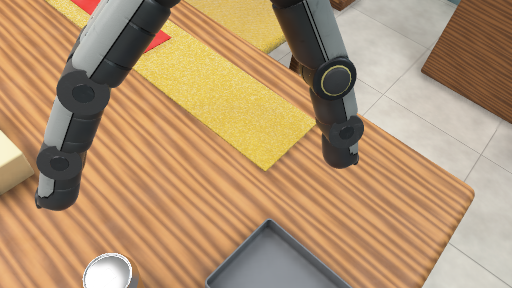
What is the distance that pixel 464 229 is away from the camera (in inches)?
60.18

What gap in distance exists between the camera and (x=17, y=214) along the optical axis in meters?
0.61

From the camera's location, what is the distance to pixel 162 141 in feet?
2.35

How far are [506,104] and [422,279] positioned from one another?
5.169ft

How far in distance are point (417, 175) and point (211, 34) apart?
1.736ft

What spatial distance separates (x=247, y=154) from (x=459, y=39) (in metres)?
1.53

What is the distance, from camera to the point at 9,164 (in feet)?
1.96

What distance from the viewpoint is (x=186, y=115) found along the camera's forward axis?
0.76 meters

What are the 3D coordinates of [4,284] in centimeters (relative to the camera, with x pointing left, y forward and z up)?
(34.1, 54.5, -19.0)

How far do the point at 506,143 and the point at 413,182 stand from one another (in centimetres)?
139.5

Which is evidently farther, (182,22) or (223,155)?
(182,22)

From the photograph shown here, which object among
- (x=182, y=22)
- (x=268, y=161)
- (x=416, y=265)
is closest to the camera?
(x=416, y=265)

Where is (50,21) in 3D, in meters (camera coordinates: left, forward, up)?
(0.448, 0.877, 0.267)

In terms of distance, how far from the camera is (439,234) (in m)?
0.66

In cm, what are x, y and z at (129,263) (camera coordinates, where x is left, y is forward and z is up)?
(14.5, 46.1, -13.7)

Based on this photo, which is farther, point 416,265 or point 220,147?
point 220,147

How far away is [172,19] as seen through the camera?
926mm

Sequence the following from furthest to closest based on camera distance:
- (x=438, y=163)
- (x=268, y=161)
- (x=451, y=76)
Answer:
(x=451, y=76) > (x=438, y=163) > (x=268, y=161)

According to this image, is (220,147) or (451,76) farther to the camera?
(451,76)

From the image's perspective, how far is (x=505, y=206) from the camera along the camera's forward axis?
161.3cm

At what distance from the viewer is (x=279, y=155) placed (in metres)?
0.72

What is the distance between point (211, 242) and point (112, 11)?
1.595 feet

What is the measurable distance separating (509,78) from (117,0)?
2005 millimetres
